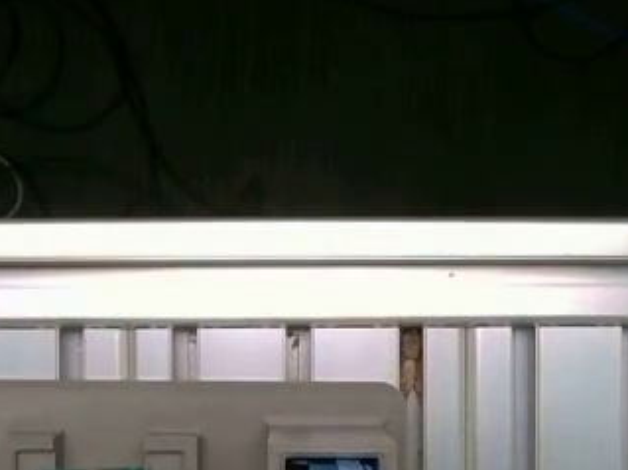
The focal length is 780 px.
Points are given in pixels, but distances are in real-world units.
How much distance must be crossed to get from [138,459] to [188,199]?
2.847 feet

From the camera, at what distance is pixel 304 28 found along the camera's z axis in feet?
3.724

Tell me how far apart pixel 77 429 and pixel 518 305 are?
0.519 feet

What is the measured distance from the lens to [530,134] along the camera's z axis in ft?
3.726

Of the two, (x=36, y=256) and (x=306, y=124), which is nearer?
(x=36, y=256)

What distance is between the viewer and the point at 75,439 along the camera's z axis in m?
0.254

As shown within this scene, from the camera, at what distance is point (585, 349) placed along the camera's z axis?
0.274m

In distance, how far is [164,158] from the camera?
1.108m

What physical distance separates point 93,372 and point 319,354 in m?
0.079

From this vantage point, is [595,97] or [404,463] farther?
[595,97]

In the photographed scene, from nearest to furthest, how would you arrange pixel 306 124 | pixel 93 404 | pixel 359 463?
1. pixel 359 463
2. pixel 93 404
3. pixel 306 124

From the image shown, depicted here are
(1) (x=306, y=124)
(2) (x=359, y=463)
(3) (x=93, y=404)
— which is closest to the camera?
(2) (x=359, y=463)

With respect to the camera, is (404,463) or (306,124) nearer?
(404,463)

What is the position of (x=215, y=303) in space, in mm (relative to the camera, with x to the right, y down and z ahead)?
(-34, 24, 272)

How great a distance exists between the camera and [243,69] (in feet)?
3.693

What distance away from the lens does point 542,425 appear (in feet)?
0.888

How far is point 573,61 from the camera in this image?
115.0 cm

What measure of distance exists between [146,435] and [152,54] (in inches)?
37.11

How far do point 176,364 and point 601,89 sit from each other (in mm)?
1024

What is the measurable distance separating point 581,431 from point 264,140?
88.4 cm

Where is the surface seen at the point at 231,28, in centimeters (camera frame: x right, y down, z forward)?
(-11.6, -28.6, 113.1)

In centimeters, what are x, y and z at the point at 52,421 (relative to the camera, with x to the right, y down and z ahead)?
(-8.8, 6.3, 25.5)

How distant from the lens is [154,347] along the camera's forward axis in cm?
26.8
